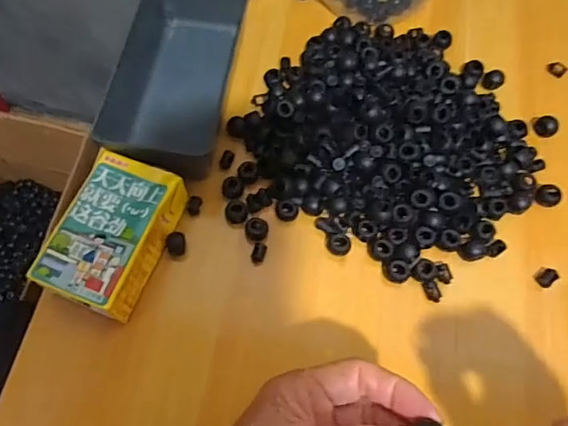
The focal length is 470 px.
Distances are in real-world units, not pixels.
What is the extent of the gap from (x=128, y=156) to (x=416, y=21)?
0.996ft

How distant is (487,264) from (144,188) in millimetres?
258

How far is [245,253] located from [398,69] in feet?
0.66

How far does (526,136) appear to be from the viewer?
1.334 feet

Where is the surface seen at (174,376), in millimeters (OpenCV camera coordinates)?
(-76, 113, 316)

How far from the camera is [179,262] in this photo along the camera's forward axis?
0.35 m

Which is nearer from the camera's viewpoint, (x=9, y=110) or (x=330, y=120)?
(x=330, y=120)

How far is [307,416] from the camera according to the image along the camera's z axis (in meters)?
0.24

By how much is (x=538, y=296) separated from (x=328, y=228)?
15.8 centimetres

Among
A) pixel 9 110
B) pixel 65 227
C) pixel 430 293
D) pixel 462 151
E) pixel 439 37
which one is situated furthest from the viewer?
pixel 9 110

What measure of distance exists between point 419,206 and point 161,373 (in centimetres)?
22.2

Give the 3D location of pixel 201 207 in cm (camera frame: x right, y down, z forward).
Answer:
(-6.5, -0.5, 36.5)

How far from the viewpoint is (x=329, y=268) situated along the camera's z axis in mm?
354

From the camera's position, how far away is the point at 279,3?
461 mm

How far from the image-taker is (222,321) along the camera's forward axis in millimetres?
334

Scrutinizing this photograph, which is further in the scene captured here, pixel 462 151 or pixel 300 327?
pixel 462 151

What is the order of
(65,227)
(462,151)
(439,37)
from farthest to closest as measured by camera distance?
1. (439,37)
2. (462,151)
3. (65,227)

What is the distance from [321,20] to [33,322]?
1.203 ft

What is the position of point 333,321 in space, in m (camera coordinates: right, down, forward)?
(0.035, 0.078, 0.336)

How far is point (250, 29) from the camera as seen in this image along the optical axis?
444mm

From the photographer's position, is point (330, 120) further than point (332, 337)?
Yes

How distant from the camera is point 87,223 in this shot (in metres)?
0.32

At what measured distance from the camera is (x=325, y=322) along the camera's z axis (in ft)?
1.10
